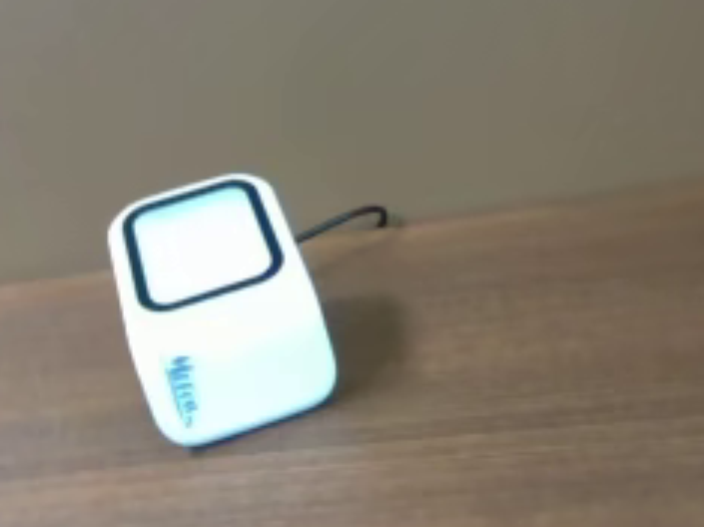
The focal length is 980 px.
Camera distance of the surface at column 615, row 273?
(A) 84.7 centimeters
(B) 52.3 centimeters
B
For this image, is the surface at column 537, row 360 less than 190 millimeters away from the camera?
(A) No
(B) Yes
A
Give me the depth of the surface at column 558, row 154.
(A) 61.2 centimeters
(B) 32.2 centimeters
A
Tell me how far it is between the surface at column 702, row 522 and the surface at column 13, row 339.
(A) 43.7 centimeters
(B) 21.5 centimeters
A
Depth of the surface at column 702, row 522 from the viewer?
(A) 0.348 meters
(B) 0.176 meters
A
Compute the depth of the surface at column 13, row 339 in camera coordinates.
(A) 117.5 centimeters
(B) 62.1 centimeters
B
